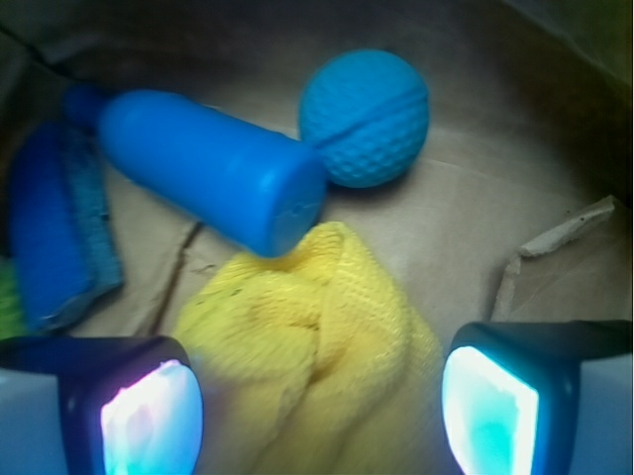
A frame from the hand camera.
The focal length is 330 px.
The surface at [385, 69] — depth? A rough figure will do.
3 inches

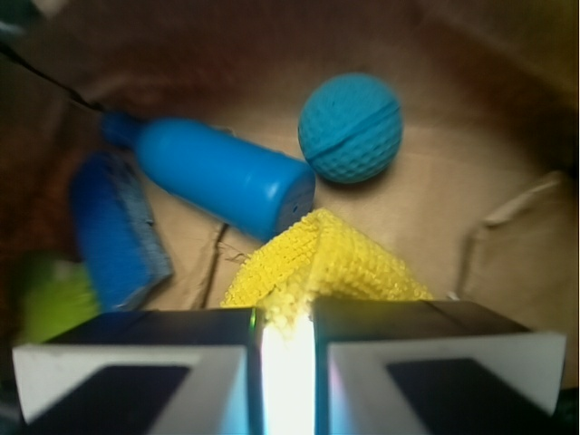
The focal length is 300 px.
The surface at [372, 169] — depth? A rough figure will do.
4 inches

